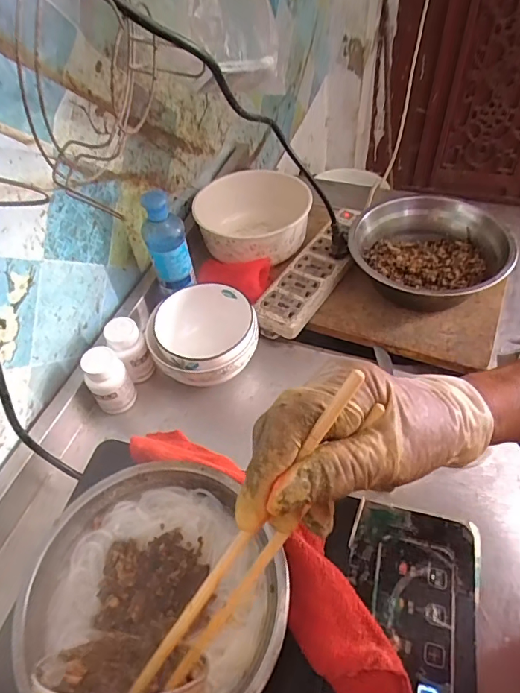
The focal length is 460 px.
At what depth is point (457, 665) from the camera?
0.326m

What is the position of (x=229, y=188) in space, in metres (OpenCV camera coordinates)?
(-0.044, -0.228, 0.666)

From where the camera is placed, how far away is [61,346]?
49.5 cm

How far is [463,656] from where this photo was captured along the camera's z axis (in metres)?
0.329

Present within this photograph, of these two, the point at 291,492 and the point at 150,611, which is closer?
the point at 291,492

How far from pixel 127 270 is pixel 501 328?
1.533 feet

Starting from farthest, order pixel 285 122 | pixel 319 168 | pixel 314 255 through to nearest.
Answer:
1. pixel 319 168
2. pixel 285 122
3. pixel 314 255

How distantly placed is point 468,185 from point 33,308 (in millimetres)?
1407

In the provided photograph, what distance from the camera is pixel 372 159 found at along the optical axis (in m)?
1.521

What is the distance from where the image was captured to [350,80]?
3.967ft

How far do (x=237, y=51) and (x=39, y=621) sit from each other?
48.9 centimetres

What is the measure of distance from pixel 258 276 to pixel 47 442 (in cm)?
31.9

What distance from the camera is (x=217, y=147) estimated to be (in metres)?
0.736

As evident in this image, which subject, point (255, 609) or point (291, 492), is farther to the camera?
point (255, 609)

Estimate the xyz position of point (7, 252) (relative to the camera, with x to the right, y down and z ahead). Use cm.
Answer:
(-22.1, -8.2, 40.3)

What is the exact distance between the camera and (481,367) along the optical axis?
515 mm

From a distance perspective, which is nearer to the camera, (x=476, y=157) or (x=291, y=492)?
(x=291, y=492)

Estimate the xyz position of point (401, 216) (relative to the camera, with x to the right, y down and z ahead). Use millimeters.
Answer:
(193, -178, 631)

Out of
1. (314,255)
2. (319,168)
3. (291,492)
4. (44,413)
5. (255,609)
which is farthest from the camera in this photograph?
(319,168)

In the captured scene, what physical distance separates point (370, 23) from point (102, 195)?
1.035 meters

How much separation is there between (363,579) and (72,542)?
0.229 metres

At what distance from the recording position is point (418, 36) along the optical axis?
1187 mm

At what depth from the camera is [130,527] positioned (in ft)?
1.196
